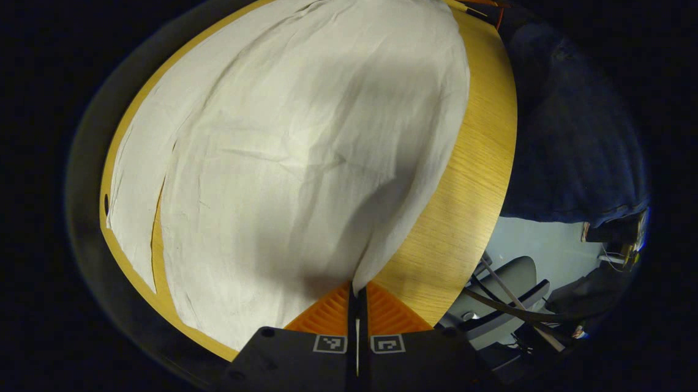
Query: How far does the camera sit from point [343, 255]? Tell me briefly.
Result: About 0.136 m.
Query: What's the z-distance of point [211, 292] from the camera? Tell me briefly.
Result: Close to 0.137 m.
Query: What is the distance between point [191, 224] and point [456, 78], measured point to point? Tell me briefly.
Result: About 0.290 m apart.
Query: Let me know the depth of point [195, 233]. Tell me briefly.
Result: About 0.137 m.
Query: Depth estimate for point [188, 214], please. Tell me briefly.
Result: It's 0.136 m away.
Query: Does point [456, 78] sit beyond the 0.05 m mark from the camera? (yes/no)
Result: Yes
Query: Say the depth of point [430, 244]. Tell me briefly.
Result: I'd estimate 0.140 m.
